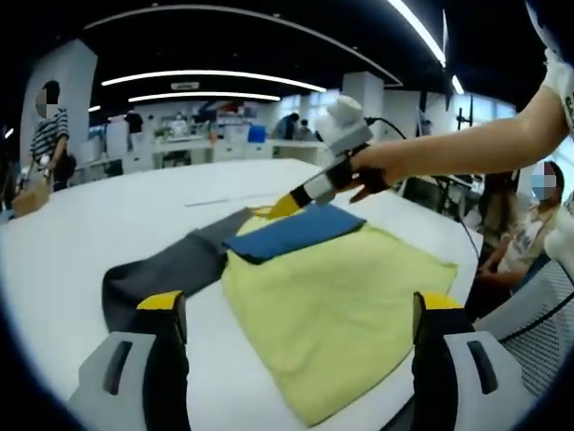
### Please determine whether the blue panel near (295, 231) is closer to the camera than the dark grey sleeve near (164, 268). True or false?
False

### Report the depth value at the flat yellow cloth near (338, 300). Don't use digits.
Nine inches

### Pixel (263, 276): how much farther than pixel (236, 372)? Don't use digits.
Five inches

### From where the camera stands, is pixel (258, 165) or pixel (170, 188) closer?
Pixel (170, 188)

### Less than 4 inches from the camera: is that where pixel (324, 332) is? True or false?
False

